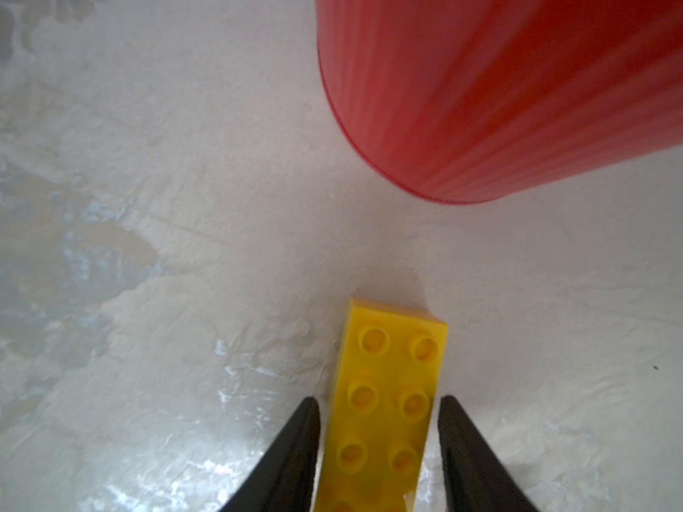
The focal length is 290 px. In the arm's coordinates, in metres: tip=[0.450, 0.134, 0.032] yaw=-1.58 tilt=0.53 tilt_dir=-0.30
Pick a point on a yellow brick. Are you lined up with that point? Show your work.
Yellow brick: pixel (390, 354)
Spot straight below the gripper: (381, 417)
Gap right in the image ~ 0.003 m
Gap up in the image ~ 0.020 m
Image right, in the arm's axes = (cos(yaw), sin(yaw)) = (cos(-1.58), sin(-1.58)) = (-0.009, -1.000)
Image up, in the arm's axes = (-sin(yaw), cos(yaw)) = (1.000, -0.009)
Move = gap right * image right + gap up * image up = 0.003 * (-0.009, -1.000) + 0.020 * (1.000, -0.009) = (0.020, -0.003) m
Target = tip + move = (0.450, 0.134) + (0.020, -0.003) = (0.470, 0.131) m
Length of the move = sqrt(0.020**2 + (-0.003)**2) = 0.02022 m
Lined up (within 0.02 m)? 0.02022 >= 0.02, so no
